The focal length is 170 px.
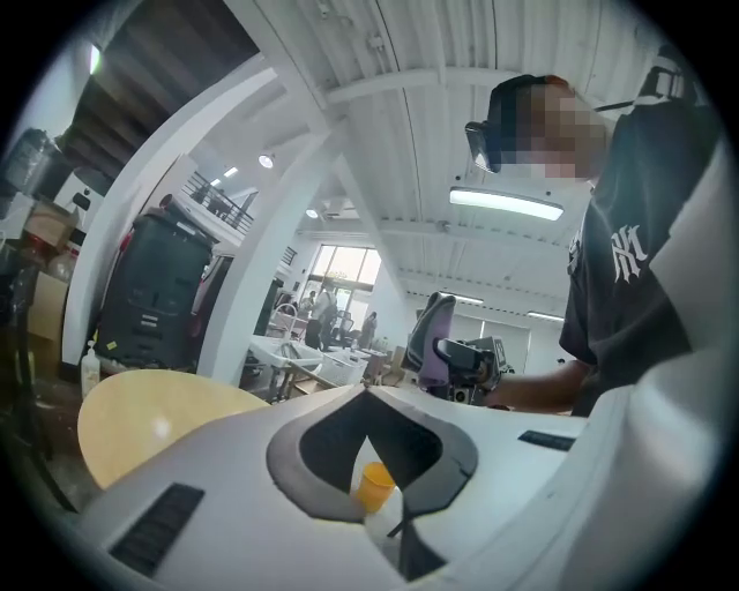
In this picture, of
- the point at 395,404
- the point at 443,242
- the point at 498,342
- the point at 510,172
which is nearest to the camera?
the point at 395,404

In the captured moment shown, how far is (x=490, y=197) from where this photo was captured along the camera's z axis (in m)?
1.268

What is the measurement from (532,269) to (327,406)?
3.583 metres

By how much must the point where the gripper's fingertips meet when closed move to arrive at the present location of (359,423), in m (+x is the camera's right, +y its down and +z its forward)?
(-0.015, 0.027, -0.014)

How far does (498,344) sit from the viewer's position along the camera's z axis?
27.4 cm

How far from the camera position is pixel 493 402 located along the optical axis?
236 mm

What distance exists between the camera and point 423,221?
7.754 ft

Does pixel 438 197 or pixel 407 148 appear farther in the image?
pixel 438 197

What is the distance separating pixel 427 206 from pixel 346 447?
2.478m

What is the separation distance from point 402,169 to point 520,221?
1.543 m

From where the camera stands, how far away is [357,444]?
0.302 ft

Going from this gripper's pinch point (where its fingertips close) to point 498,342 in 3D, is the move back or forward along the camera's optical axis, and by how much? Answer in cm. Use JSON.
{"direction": "forward", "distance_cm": 16.6}

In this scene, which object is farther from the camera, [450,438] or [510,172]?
[510,172]

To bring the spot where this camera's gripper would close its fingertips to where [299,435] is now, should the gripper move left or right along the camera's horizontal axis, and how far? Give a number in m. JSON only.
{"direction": "left", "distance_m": 0.034}

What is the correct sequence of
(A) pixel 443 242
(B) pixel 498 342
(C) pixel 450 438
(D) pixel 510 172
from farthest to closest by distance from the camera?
(A) pixel 443 242
(D) pixel 510 172
(B) pixel 498 342
(C) pixel 450 438

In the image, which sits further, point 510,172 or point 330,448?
point 510,172

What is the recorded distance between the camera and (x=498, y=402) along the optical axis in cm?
23.4

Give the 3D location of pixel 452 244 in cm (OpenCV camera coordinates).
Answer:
(131.5, -83.2, 260.3)

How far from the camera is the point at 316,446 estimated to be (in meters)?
0.060

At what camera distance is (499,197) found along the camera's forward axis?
121.8 cm

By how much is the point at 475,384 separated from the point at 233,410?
554mm

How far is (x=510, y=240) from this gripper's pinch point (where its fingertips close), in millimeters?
2654

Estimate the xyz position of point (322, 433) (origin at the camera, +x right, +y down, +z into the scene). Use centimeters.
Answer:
(-2.1, 6.2, 6.5)

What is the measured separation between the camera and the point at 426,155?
1.405 m

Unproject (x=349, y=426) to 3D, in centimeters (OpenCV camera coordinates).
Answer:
(-1.2, 7.5, 8.6)

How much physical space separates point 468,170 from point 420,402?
2073mm

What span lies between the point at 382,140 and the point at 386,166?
330 millimetres
